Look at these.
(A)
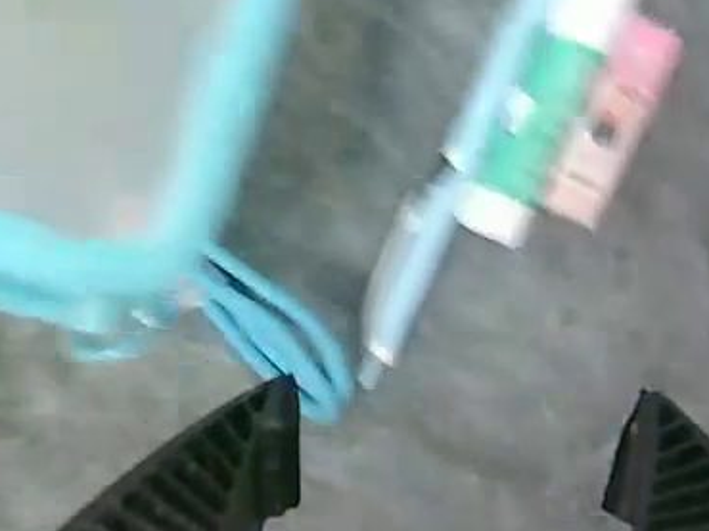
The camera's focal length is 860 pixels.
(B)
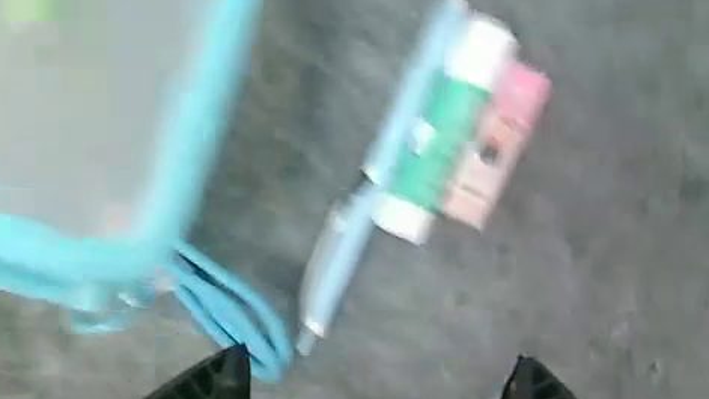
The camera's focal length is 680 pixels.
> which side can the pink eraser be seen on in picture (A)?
right
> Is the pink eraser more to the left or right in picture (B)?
right
